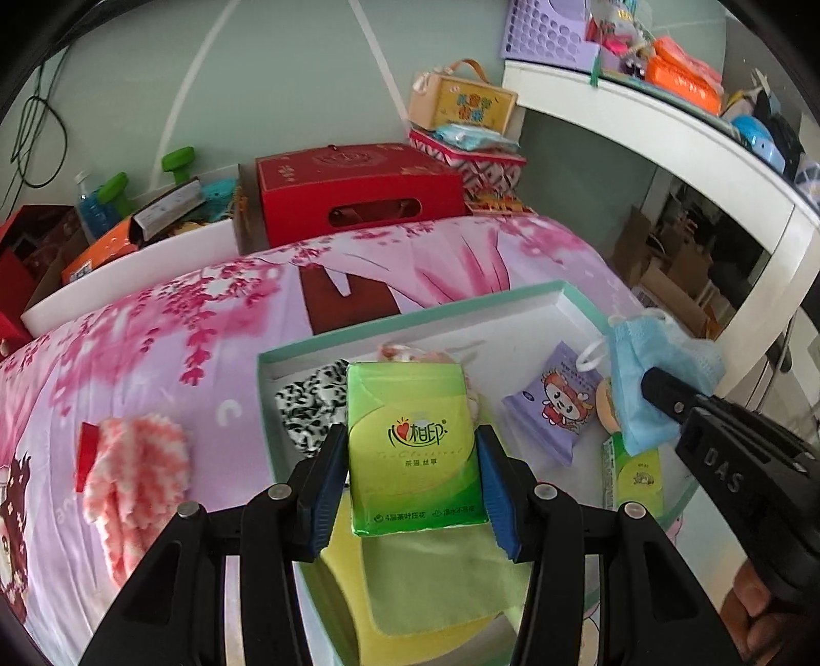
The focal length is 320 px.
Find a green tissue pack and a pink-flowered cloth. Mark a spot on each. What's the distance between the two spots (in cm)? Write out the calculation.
Green tissue pack: at (411, 440), depth: about 10.4 cm
Pink-flowered cloth: at (152, 452), depth: about 15.3 cm
Difference in the image plane: about 17.8 cm
Depth difference = 15.3 - 10.4 = 4.9 cm
Straight-line distance = sqrt(difference in the image plane^2 + depth difference^2) = sqrt(17.8^2 + 4.9^2) = 18.5 cm
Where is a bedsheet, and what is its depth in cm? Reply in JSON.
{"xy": [175, 350], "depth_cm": 22.5}
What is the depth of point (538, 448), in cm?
19.8
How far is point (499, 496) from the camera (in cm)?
8.3
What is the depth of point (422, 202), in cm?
46.7
